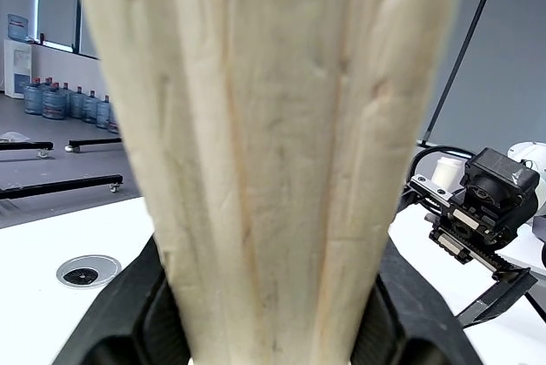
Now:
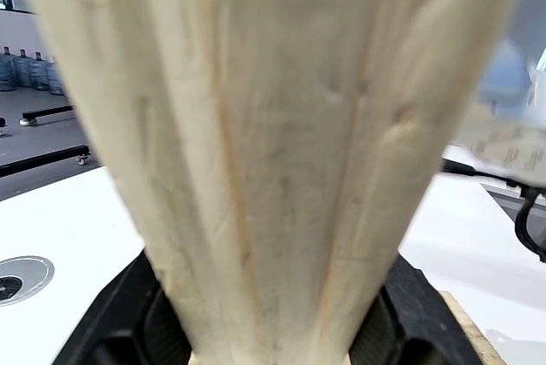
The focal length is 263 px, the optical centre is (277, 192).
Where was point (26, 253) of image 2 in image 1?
[97, 253]
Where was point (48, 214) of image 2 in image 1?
[116, 225]
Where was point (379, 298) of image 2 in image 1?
on the gripper
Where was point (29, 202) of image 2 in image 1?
[101, 214]
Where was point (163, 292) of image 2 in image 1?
on the gripper
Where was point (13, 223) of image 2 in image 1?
[89, 228]
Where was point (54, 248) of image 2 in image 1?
[121, 252]
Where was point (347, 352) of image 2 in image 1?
on the gripper
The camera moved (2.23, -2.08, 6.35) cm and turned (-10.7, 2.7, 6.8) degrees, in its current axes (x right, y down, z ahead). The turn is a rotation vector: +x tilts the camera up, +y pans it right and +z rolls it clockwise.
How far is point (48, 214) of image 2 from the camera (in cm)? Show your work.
Match in image 1: (116, 225)
Lens distortion: small
With the camera's turn undone = (116, 225) rotated by (10.7, -2.7, -6.8) degrees = (103, 196)
Shift in x = 103 - 48 = 55 px
Pixels from centre = 103 - 277 = -174 px
Depth = (focal length * move right - pixels from centre * move ahead) / shift = (263 * 2.23 - (-174) * 6.35) / 55 = (586.49 - (-1104.9)) / 55 = 1691.39 / 55 = 30.8 cm
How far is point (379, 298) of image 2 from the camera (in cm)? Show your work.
Match in image 1: it moves with the camera, so can't triangulate
Depth: about 6.3 cm
